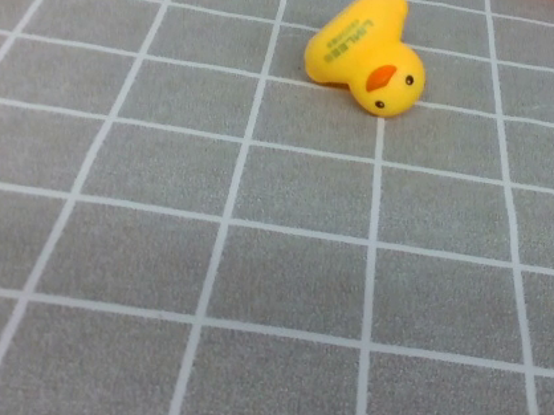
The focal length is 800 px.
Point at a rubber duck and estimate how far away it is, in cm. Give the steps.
Position in the image: (366, 52)
Endpoints: (348, 7), (377, 116)
Size in pixels = √((377 − 348)² + (116 − 7)²) = 113 px
Physical size ≈ 4.2 cm
Distance = focal length × physical size / size in pixels = 800 × 4.2 / 113 = 29.7 cm
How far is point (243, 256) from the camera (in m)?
0.248
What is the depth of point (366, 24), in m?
0.291
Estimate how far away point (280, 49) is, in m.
0.332
